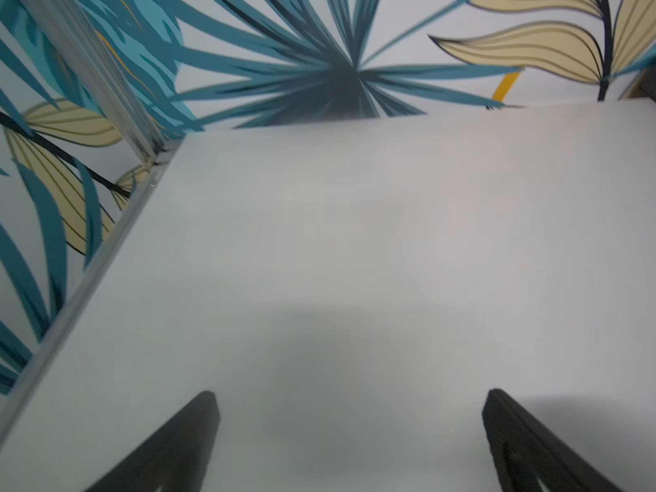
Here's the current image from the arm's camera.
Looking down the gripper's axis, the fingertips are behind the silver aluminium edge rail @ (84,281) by 0.17 m.
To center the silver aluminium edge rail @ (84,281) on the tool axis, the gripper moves 0.27 m to the left and 0.07 m down.
